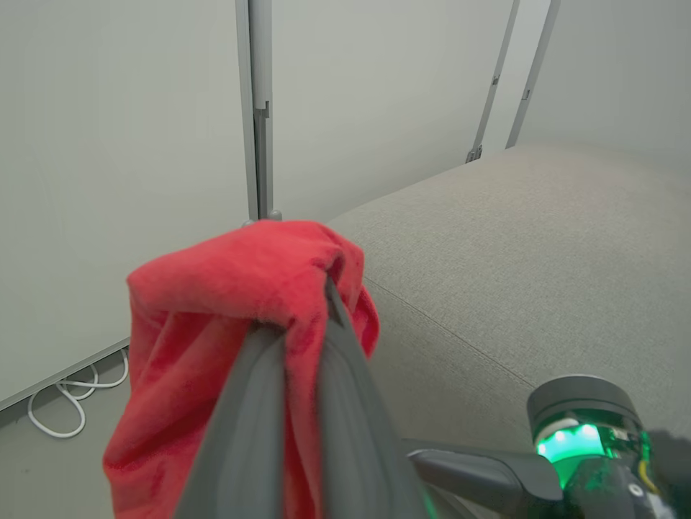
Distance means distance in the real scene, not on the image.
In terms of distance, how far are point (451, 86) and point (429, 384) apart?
3.472ft

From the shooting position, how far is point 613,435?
142 millimetres

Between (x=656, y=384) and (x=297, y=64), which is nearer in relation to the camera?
(x=656, y=384)

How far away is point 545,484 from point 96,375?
0.851 metres

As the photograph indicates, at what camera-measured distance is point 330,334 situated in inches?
3.13

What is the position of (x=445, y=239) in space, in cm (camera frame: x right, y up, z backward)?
(15.4, 3.2, -56.3)

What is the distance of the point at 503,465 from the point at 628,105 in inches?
53.79

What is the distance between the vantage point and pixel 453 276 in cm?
49.6

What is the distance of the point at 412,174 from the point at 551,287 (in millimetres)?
866

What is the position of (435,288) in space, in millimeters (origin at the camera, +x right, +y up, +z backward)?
(118, -38, -484)

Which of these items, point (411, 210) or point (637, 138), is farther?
point (637, 138)

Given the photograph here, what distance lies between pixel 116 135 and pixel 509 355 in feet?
2.108

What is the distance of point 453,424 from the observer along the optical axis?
44.5cm

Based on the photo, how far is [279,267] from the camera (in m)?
0.084

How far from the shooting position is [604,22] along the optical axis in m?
1.067

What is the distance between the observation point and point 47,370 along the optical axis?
601 millimetres

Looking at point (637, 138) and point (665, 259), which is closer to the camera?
point (665, 259)

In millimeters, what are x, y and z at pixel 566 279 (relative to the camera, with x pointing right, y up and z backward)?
(294, -26, -496)

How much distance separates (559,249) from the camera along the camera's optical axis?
1.806 feet

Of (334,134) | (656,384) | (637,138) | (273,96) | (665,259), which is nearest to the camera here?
(656,384)

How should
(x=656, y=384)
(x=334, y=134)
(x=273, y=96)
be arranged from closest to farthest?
(x=656, y=384)
(x=273, y=96)
(x=334, y=134)

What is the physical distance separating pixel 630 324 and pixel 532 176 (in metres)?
0.448

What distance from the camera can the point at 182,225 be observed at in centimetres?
68.7
